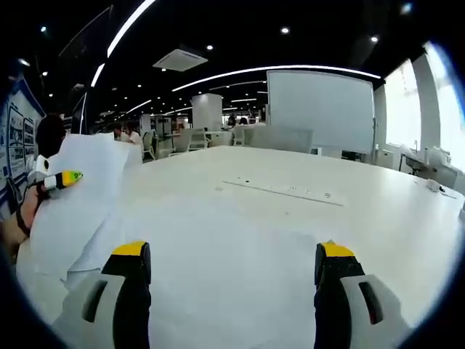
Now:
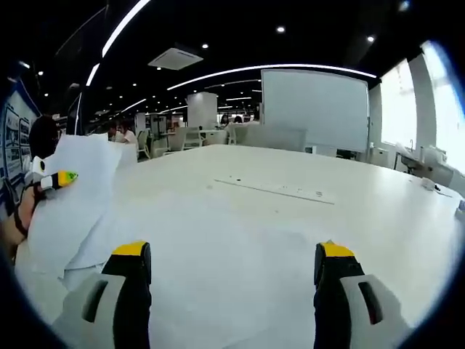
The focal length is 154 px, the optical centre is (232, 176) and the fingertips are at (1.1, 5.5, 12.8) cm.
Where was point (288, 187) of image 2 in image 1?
[297, 188]
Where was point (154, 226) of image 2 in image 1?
[160, 227]
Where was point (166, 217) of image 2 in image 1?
[173, 218]
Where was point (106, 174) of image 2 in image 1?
[112, 174]
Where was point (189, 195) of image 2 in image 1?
[197, 196]
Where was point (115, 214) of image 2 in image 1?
[120, 215]
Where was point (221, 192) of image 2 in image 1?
[228, 193]
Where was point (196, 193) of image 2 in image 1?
[202, 195]
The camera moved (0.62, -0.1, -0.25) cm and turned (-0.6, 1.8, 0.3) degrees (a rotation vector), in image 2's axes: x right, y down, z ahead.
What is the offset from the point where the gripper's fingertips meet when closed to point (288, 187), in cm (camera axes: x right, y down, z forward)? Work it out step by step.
Same point in image 1: (297, 188)
Lens distortion: small
Without the rotation = (297, 188) rotated by (0.6, -1.8, -0.3) degrees = (291, 186)
Disparity in x = 291 - 288 = 3 px, too small to triangulate
Estimated depth ≈ 35.4 cm
Right of the camera ≈ 13.5 cm
Down from the camera ≈ 2.5 cm
Offset = (right, down, depth) - fingertips = (13.5, 2.5, 35.4) - (1.1, 5.5, 12.8) = (12.4, -3.0, 22.6) cm
Would closing now pinch that exact spot? no
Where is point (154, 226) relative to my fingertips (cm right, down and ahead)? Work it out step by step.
Same point in image 1: (160, 227)
Lens distortion: too large to triangulate
Estimated depth ≈ 20.9 cm
Right of the camera ≈ -12.3 cm
Down from the camera ≈ 7.7 cm
Offset = (right, down, depth) - fingertips = (-12.3, 7.7, 20.9) - (1.1, 5.5, 12.8) = (-13.4, 2.2, 8.1) cm
Would closing now pinch that exact spot? no
